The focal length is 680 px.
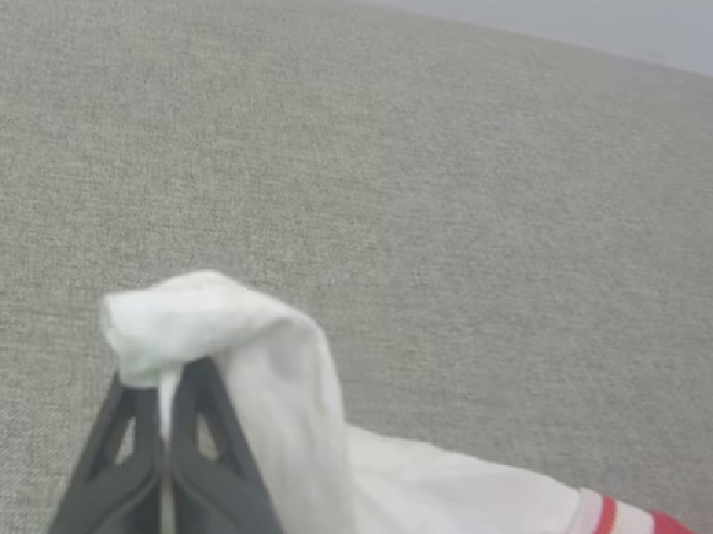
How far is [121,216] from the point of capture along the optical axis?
201 millimetres

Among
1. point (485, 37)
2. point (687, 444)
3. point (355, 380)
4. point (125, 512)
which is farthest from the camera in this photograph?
point (485, 37)

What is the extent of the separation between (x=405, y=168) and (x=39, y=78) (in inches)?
5.58

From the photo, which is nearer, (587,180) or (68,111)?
(68,111)

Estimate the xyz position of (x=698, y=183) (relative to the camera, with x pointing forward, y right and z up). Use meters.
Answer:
(0.334, 0.145, 0.035)

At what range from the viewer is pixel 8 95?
0.741 ft

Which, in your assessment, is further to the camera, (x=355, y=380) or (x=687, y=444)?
(x=687, y=444)

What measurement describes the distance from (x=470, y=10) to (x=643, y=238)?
39.1 cm

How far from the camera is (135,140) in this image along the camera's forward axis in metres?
0.229

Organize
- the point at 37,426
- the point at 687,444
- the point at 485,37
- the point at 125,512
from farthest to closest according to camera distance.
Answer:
the point at 485,37 → the point at 687,444 → the point at 37,426 → the point at 125,512

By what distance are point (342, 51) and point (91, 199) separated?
0.548ft

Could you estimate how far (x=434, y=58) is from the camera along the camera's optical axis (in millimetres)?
351

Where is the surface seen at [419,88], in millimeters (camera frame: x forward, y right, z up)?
(321, 26, 79)

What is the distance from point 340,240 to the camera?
225 millimetres

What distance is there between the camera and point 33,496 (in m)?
0.134

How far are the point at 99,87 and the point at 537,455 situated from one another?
0.640ft

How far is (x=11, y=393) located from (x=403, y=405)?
0.336 feet

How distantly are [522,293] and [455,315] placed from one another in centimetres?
3.0

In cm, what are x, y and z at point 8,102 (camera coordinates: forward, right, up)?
(22.2, -12.1, 5.9)

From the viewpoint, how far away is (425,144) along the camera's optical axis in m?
0.286

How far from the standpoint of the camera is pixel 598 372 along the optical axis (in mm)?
222

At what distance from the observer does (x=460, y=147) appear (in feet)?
0.960

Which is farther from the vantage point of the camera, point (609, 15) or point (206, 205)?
point (609, 15)
